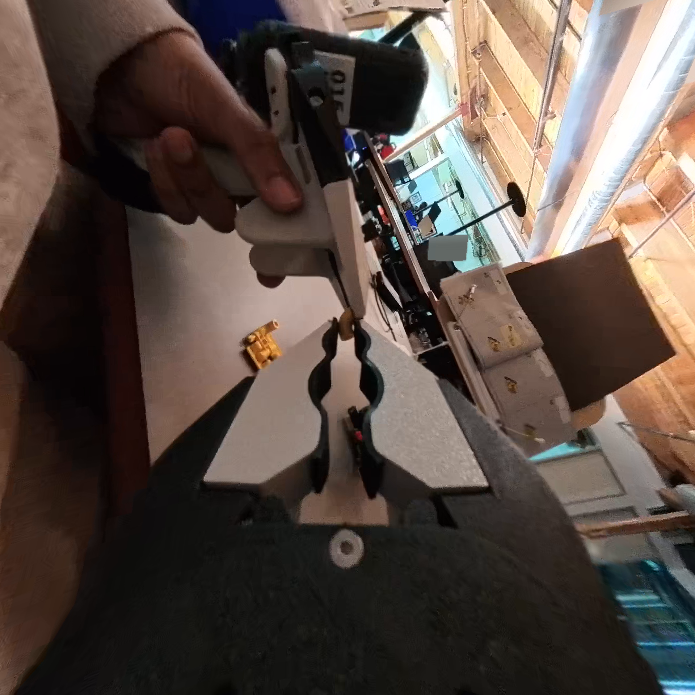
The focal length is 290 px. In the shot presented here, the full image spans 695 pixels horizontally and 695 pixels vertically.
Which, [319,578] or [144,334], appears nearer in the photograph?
[319,578]

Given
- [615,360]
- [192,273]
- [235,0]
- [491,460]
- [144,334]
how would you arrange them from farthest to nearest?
[615,360] → [235,0] → [192,273] → [144,334] → [491,460]

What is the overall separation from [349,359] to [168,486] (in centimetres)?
34.4

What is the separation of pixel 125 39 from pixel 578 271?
0.758 metres

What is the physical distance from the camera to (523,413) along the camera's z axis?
1.721ft

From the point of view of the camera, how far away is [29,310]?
0.140 metres

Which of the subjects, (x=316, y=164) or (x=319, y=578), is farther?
(x=316, y=164)

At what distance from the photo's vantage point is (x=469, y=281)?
0.574 metres

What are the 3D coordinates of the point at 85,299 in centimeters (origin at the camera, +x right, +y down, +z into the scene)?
(-14.3, -2.6, 15.9)

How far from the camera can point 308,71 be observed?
0.440ft

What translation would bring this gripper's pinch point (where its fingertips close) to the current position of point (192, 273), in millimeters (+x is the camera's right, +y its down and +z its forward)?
(-111, -38, 56)

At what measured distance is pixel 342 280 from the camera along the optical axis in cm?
15.1

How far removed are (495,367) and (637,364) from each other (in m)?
0.311

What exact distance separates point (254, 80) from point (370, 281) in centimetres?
55.7

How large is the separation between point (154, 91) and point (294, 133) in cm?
6.6

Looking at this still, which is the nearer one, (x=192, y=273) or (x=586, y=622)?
(x=586, y=622)

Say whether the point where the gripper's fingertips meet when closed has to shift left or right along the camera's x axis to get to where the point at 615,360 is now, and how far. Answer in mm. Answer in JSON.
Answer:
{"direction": "right", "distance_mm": 527}

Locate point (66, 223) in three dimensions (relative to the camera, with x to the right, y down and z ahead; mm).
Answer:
(-156, -68, 161)

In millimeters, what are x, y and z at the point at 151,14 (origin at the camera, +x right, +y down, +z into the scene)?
(-88, -149, 130)

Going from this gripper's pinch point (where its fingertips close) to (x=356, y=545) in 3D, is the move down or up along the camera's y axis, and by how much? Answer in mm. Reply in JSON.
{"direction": "down", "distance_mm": 49}

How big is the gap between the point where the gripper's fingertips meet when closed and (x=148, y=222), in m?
0.151

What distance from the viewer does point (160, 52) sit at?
5.26 inches

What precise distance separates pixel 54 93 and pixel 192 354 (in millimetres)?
134

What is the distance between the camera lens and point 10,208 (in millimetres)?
82

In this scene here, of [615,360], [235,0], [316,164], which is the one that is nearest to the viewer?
[316,164]

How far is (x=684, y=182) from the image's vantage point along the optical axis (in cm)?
310.0

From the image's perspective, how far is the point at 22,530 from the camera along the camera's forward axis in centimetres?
10.9
